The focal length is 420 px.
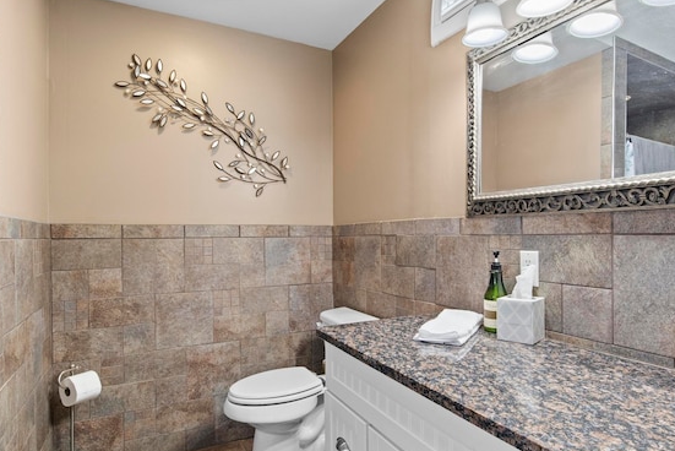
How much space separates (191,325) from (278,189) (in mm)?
991

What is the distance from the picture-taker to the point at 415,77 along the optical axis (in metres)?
2.06

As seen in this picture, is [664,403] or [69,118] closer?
[664,403]

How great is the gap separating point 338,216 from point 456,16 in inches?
56.8

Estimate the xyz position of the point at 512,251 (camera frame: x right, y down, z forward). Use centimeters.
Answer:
(64, 10, 149)

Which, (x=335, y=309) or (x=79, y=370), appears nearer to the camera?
(x=79, y=370)

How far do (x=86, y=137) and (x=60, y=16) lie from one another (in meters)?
0.64

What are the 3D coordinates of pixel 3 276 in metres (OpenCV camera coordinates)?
(-1.09, 0.17, 1.41)

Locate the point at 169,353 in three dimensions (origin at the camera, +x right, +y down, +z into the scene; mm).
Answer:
(-963, 738, 2445)

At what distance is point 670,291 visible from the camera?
3.39ft

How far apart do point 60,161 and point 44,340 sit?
91 cm

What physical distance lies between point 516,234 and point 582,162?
1.11 feet

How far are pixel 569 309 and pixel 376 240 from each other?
1.19 meters

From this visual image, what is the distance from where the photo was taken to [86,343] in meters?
2.28

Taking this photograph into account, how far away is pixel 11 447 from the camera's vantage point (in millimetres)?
1458

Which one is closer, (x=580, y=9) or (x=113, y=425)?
(x=580, y=9)

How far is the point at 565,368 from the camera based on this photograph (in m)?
1.06

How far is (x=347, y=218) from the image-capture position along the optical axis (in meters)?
2.73

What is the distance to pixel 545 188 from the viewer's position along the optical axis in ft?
4.46

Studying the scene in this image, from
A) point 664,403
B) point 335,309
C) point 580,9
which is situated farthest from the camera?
point 335,309

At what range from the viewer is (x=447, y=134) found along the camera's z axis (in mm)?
1842

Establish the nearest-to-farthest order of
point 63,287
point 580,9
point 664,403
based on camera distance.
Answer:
point 664,403 → point 580,9 → point 63,287

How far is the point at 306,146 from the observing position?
9.43 ft
